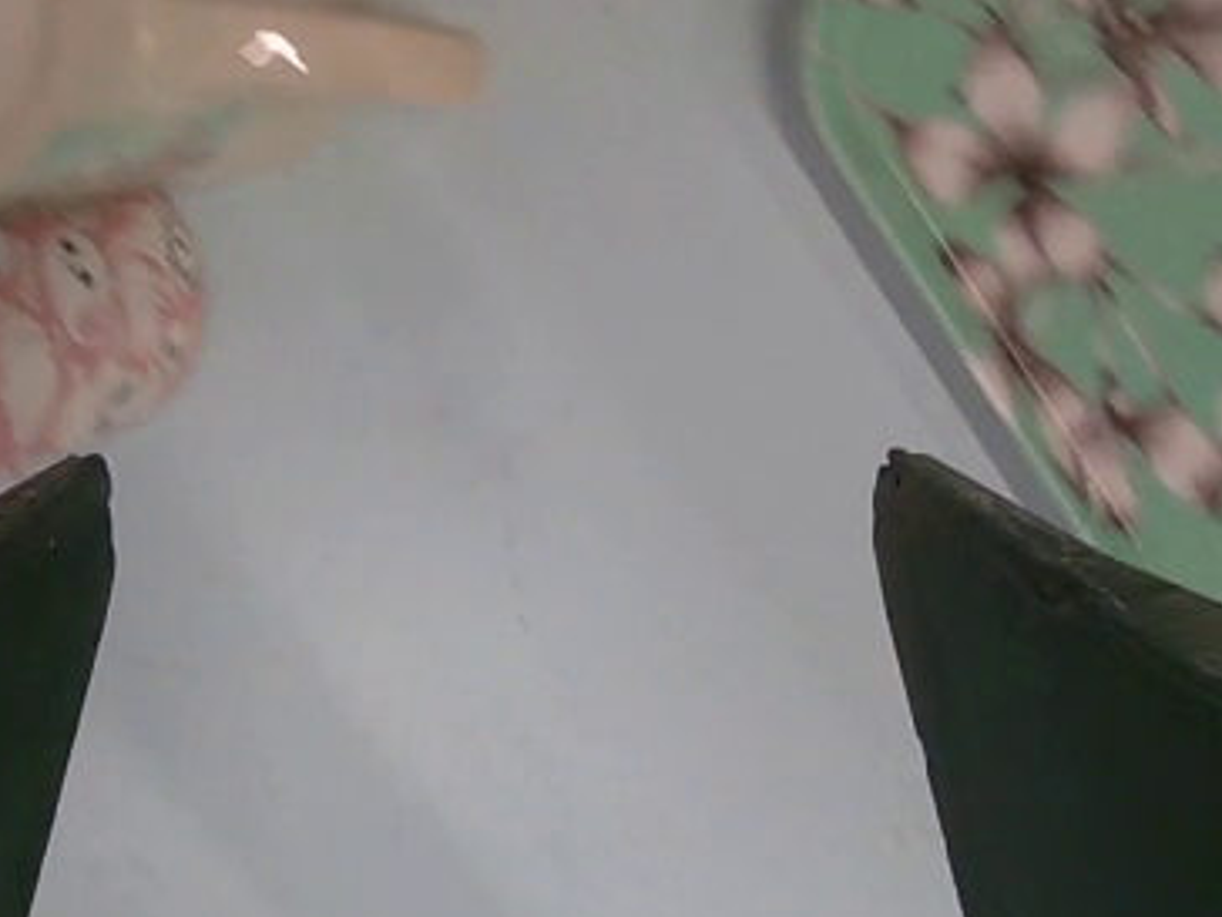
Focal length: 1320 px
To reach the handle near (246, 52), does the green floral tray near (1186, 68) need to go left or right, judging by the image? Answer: Left.
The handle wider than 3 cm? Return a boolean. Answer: False
